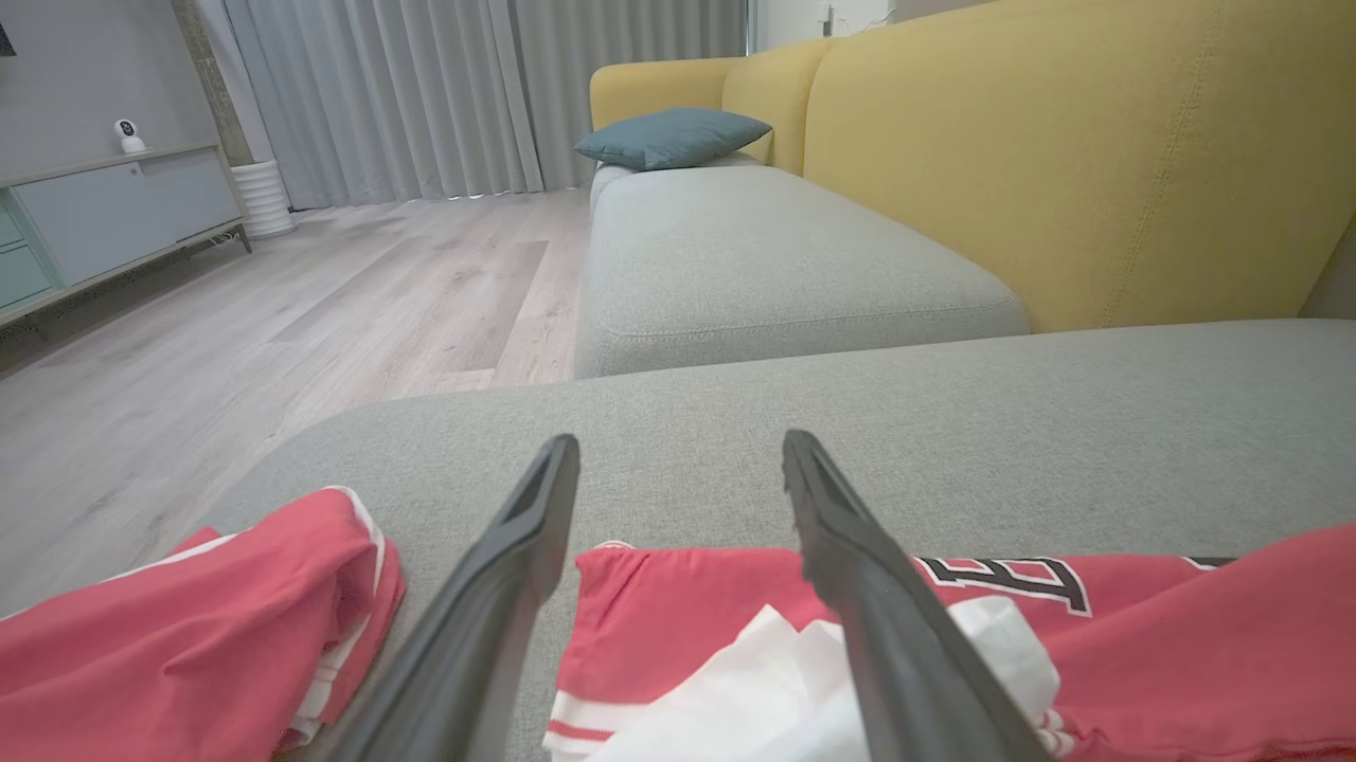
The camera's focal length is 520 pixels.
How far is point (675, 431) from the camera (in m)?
0.335
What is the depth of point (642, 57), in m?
3.154
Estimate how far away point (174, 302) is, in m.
1.842
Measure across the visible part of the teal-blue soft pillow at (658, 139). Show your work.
Actual size ≈ 64.7 cm
Opposite edges: (575, 147), (770, 129)
Apparent size = √((770 − 575)² + (147 − 129)²) = 196 px
